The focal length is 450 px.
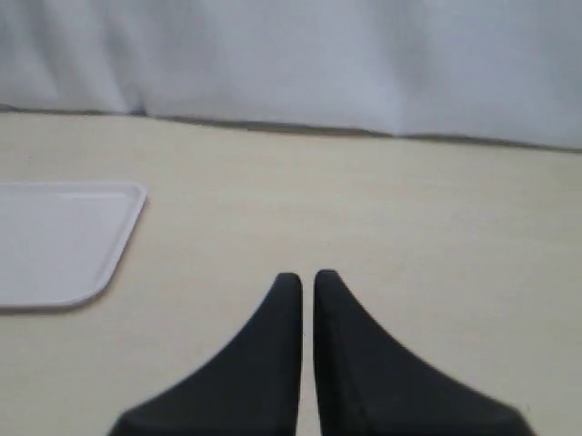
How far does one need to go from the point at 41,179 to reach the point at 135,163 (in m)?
0.11

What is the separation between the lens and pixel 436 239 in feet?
1.55

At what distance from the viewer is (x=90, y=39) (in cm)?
63.2

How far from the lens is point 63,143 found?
24.97 inches

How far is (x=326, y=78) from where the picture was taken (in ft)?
1.99

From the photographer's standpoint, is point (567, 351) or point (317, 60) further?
point (317, 60)

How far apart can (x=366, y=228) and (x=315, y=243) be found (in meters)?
0.06

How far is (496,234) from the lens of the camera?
48.2 cm

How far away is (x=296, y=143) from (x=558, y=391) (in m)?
0.44

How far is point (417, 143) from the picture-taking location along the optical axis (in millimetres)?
667

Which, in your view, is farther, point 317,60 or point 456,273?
point 317,60

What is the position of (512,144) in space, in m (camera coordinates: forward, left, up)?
(0.665, -0.327, 0.081)

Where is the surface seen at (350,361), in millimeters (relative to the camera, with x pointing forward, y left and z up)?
(72, -10, -26)

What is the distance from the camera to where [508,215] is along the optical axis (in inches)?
20.20

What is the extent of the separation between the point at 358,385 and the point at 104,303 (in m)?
0.37

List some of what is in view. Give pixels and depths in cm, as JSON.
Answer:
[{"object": "tray", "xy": [55, 240], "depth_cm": 45.4}]

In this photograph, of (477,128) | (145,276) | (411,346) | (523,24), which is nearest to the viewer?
(411,346)

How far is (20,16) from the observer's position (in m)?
0.62
